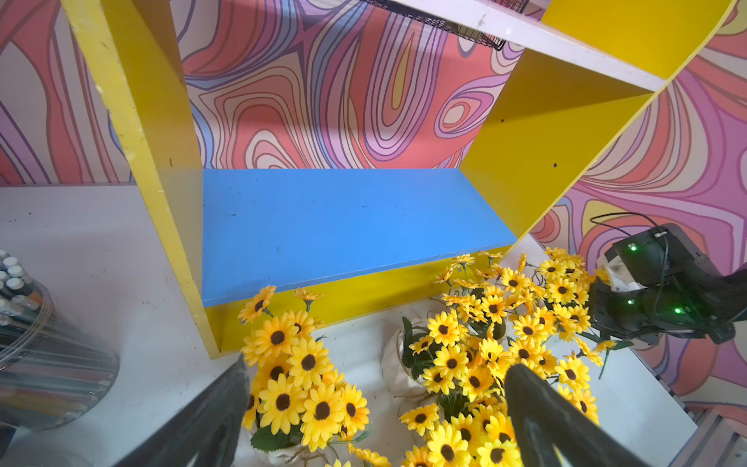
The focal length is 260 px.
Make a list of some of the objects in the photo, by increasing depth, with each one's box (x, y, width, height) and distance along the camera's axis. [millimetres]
yellow artificial sunflower bouquet: [238, 286, 131, 176]; 212 mm
yellow artificial sunflower bouquet: [401, 249, 231, 218]; 339 mm
white flower pot: [381, 319, 47, 77]; 362 mm
yellow shelf: [62, 0, 673, 357]; 410 mm

